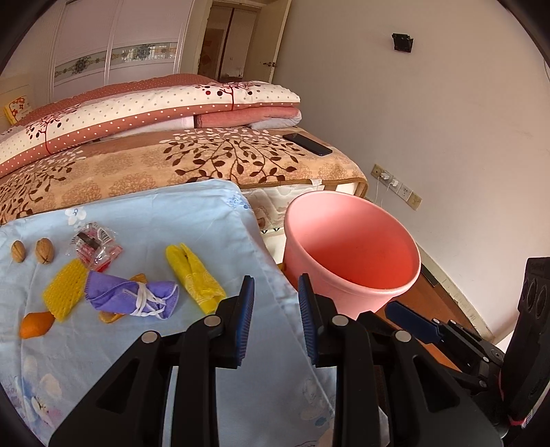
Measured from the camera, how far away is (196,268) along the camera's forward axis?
0.210 m

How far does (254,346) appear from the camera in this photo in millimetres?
177

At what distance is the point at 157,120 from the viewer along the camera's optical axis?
18.77 inches

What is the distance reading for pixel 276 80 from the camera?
213.1 centimetres

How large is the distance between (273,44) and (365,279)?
9.107 feet

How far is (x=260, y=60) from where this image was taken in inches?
87.00

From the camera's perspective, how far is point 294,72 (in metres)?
1.835

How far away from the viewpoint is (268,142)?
0.562 metres

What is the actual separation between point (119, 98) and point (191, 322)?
2.070ft

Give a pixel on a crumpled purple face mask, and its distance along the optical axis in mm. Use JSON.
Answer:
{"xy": [134, 296], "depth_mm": 156}

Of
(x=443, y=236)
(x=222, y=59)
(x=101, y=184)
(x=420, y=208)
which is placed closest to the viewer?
(x=101, y=184)

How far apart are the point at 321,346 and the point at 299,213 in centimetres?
27.5

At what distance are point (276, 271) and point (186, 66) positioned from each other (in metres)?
3.032

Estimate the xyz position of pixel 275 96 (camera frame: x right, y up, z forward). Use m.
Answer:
(0.000, 0.417, 0.587)

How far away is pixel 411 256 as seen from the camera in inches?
11.37

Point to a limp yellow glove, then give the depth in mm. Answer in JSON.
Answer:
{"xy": [193, 275], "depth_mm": 197}

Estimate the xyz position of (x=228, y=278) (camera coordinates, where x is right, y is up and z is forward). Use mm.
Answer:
(-55, -59, 235)

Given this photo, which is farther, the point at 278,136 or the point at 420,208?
the point at 420,208

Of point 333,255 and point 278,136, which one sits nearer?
point 333,255

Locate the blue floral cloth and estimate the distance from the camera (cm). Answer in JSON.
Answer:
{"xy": [143, 213], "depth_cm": 28.0}

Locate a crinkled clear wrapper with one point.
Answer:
(94,248)
